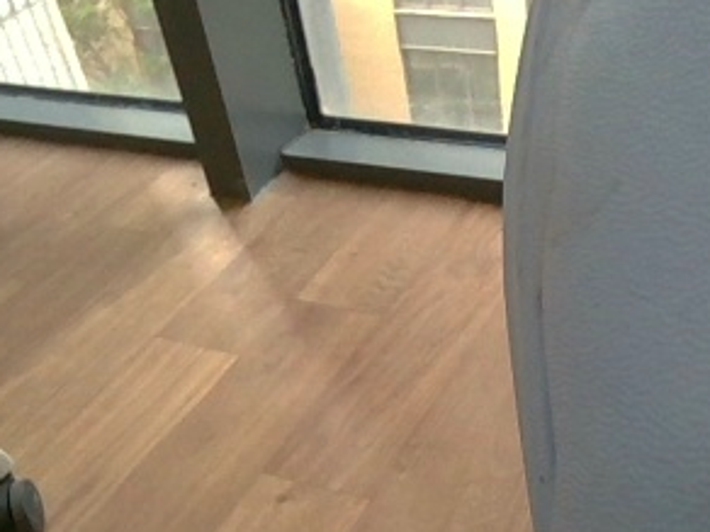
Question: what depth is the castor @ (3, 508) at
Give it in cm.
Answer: 85.8 cm

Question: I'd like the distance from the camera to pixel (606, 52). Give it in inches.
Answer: 3.2 in

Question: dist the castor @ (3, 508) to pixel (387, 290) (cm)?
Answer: 44.6 cm

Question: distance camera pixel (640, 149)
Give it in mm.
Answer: 73 mm

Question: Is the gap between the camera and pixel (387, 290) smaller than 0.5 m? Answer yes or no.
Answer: no

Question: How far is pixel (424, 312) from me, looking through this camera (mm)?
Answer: 1031 mm

